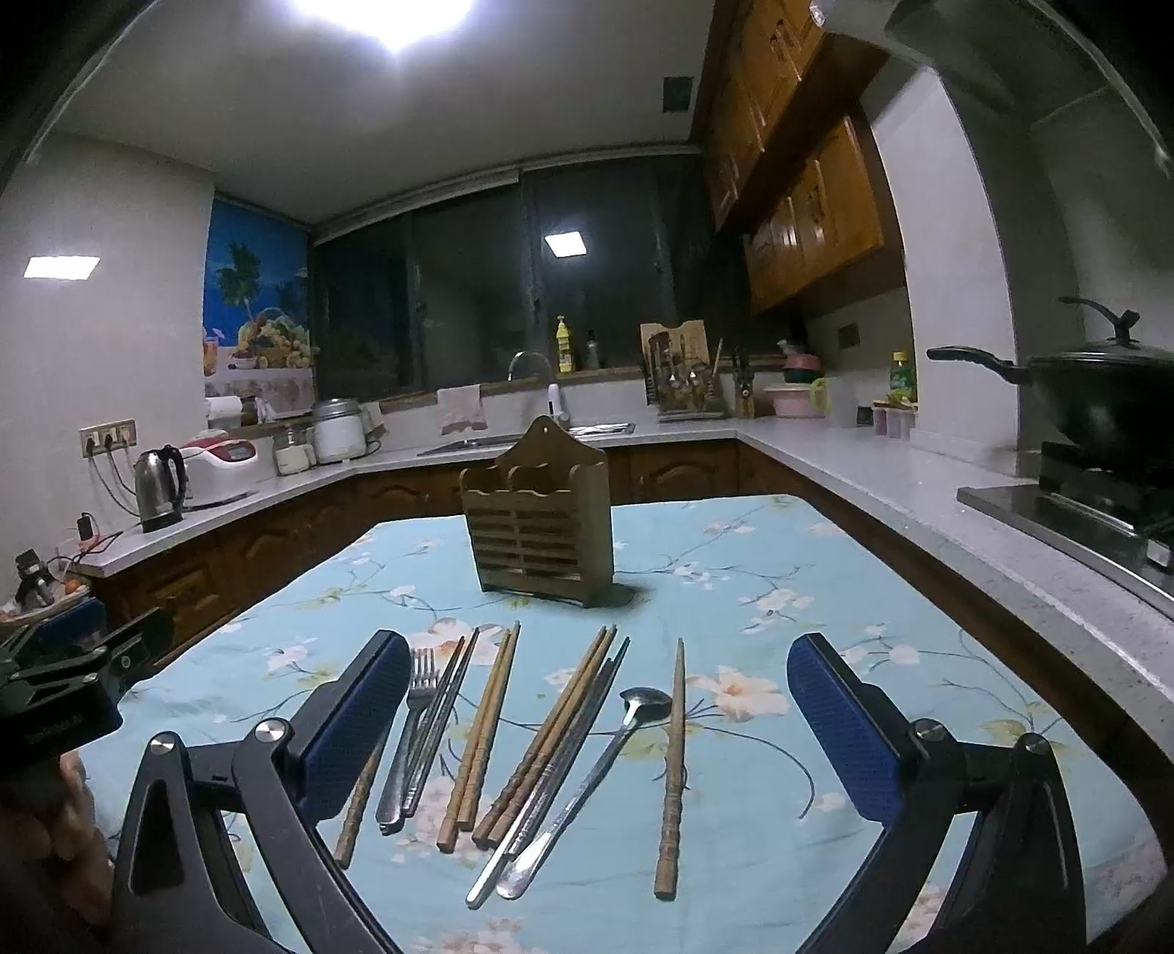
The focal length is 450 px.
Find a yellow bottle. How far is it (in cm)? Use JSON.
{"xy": [564, 332], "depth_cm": 191.9}
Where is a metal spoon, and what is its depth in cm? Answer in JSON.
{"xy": [646, 704], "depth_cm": 28.2}
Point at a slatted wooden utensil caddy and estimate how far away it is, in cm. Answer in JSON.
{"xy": [540, 508], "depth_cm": 43.6}
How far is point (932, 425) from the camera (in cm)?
74.9
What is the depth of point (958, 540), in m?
0.33
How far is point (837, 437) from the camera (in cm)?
105.0
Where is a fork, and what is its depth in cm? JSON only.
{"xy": [425, 680], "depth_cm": 32.6}
